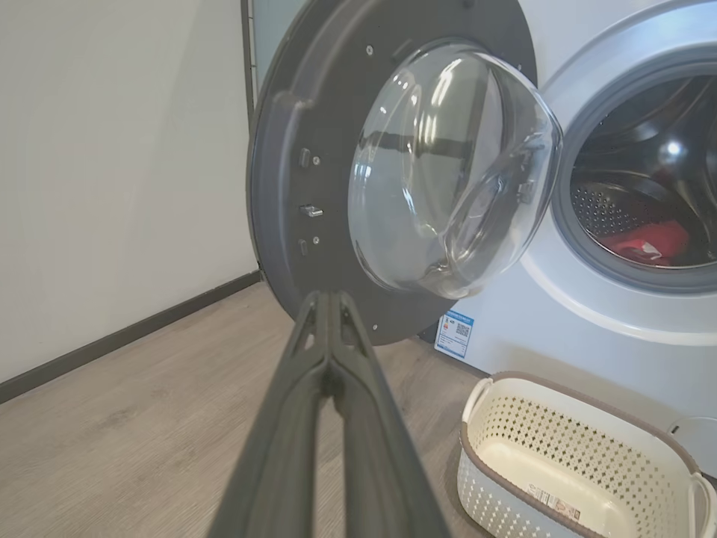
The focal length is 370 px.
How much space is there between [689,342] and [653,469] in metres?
0.199

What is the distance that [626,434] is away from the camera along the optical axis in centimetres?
57.5

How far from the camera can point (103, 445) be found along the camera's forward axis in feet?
2.213

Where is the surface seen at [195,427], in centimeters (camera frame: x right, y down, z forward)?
(-32.4, 31.5, 72.0)

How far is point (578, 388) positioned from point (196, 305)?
37.88 inches

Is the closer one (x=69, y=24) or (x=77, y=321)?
(x=69, y=24)

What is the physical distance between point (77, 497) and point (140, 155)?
67.0 centimetres

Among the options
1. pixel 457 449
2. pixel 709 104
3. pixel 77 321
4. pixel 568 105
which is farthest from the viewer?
pixel 77 321

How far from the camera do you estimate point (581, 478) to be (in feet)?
2.068

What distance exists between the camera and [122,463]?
64.6 centimetres

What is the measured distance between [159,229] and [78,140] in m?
0.261

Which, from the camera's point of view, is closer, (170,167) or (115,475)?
(115,475)

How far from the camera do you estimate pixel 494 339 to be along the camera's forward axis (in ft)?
2.580

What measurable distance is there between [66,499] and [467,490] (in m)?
0.650

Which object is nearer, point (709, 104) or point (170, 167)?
point (709, 104)

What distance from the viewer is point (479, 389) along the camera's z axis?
1.904 ft

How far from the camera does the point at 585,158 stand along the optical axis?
57.3cm

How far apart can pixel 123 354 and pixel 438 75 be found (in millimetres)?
958

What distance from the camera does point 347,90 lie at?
31.2 centimetres

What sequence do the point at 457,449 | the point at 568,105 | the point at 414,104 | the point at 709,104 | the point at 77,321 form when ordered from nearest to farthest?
the point at 414,104
the point at 709,104
the point at 568,105
the point at 457,449
the point at 77,321

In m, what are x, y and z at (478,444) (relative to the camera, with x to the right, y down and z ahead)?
(0.213, 0.312, 0.670)

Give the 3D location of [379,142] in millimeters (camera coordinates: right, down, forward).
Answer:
(20, -122, 350)

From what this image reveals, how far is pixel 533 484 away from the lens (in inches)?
24.69
